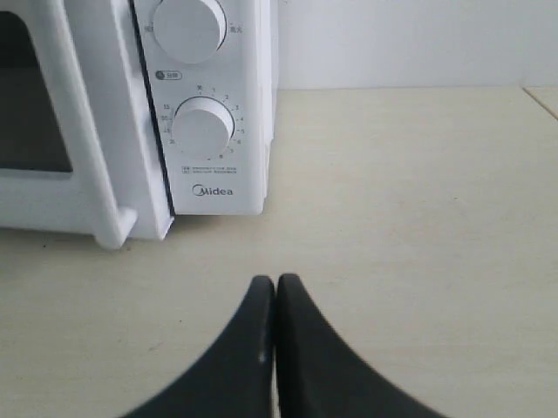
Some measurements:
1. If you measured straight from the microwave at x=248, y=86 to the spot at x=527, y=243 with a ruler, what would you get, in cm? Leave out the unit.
27.5
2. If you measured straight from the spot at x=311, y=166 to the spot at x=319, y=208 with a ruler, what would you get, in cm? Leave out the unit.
7.6
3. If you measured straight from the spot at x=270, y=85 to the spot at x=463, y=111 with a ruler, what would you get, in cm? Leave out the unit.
32.2
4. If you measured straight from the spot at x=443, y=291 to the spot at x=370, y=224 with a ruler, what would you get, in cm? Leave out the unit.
9.1
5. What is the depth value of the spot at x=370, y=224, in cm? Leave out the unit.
40.3
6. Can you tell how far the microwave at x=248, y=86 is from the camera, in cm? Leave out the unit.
31.5
